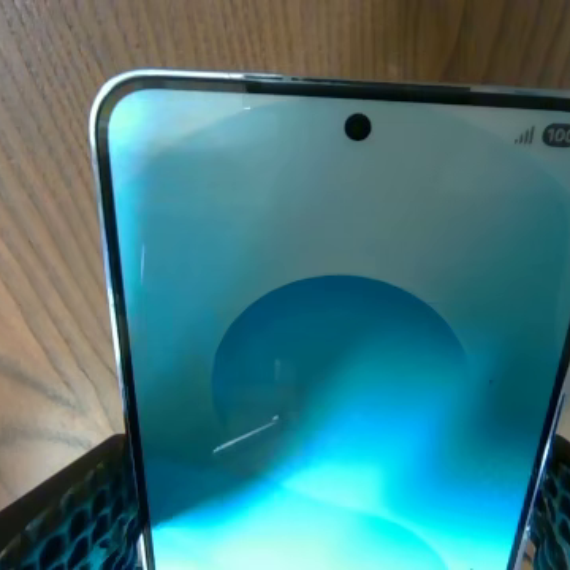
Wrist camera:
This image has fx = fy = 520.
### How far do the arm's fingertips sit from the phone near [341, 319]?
3.3 centimeters

